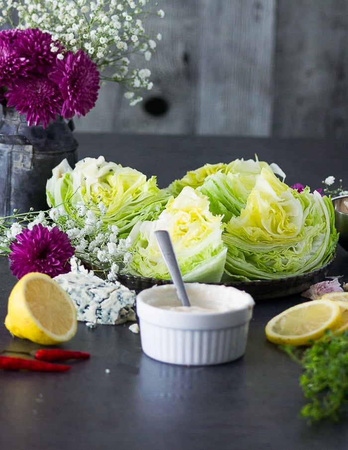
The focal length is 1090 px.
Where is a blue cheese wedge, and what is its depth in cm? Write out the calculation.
Position in the image: (98, 296)
Edges: (61, 274), (134, 320)
Span in the image = √((134 − 61)² + (320 − 274)²) = 86 px
Physical span ≈ 7.3 cm
Depth = focal length × physical span / span in the image = 1090 × 7.3 / 86 = 92.5 cm
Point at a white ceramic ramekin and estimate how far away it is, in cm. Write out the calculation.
Position in the image: (195, 325)
Edges: (139, 325), (248, 324)
Span in the image = √((248 − 139)² + (325 − 324)²) = 109 px
Physical span ≈ 8.5 cm
Depth = focal length × physical span / span in the image = 1090 × 8.5 / 109 = 85.0 cm
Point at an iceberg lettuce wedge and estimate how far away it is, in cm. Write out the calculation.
Position in the image: (107, 192)
Edges: (48, 180), (164, 205)
Span in the image = √((164 − 48)² + (205 − 180)²) = 119 px
Physical span ≈ 11.6 cm
Depth = focal length × physical span / span in the image = 1090 × 11.6 / 119 = 106.3 cm
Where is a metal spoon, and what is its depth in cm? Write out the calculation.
Position in the image: (172, 264)
Edges: (159, 229), (186, 306)
Span in the image = √((186 − 159)² + (306 − 229)²) = 82 px
Physical span ≈ 6.6 cm
Depth = focal length × physical span / span in the image = 1090 × 6.6 / 82 = 87.7 cm
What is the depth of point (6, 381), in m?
0.83
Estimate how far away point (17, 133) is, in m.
1.16
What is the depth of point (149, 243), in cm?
97.4
